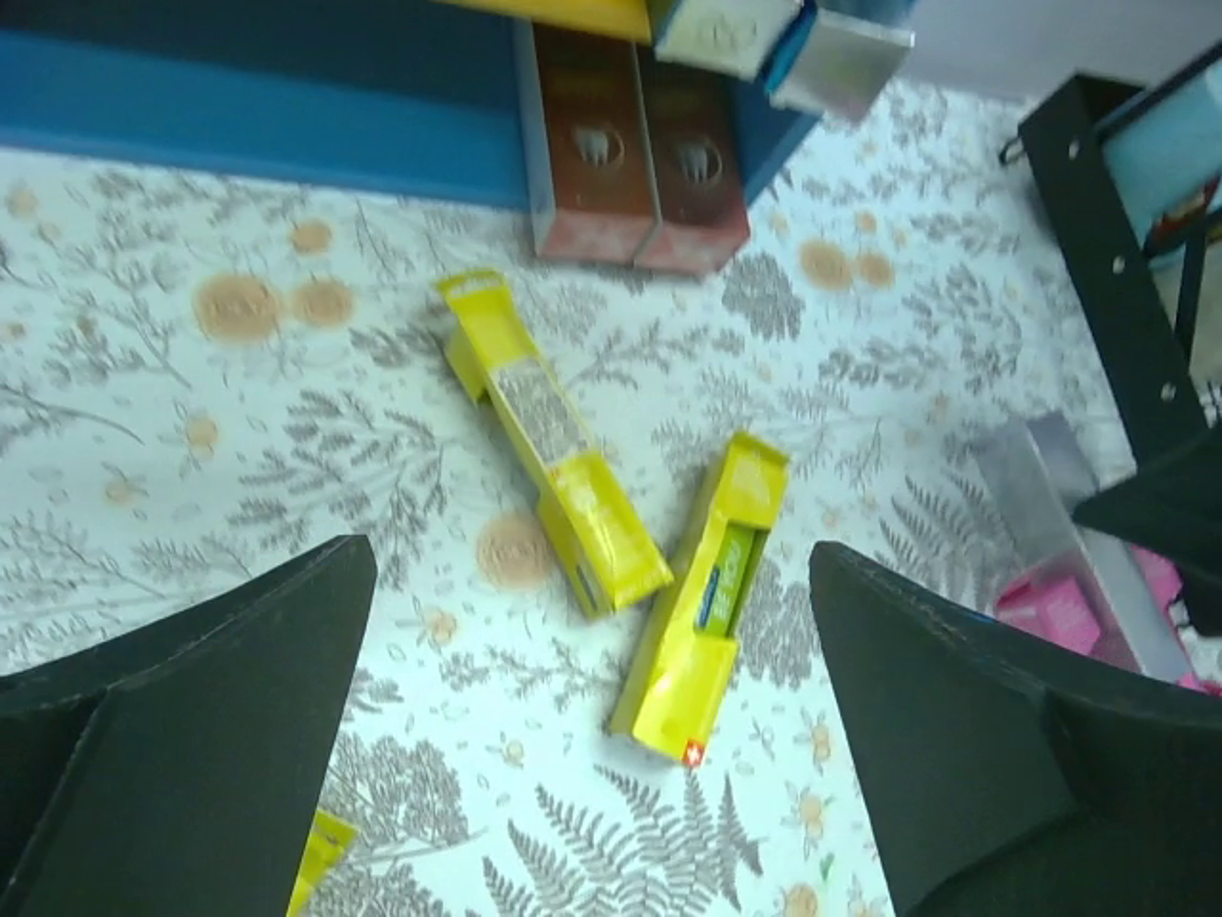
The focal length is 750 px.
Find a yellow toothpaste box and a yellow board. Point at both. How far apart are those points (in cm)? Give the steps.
Yellow toothpaste box: at (613, 562), depth: about 34.5 cm
Yellow board: at (333, 835), depth: about 30.2 cm
Difference in the image plane: about 15.7 cm
Depth difference = 34.5 - 30.2 = 4.3 cm
Distance = sqrt(difference in the image plane^2 + depth difference^2) = sqrt(15.7^2 + 4.3^2) = 16.3 cm
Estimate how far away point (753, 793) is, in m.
0.371
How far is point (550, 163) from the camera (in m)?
0.387
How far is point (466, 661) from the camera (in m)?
0.348
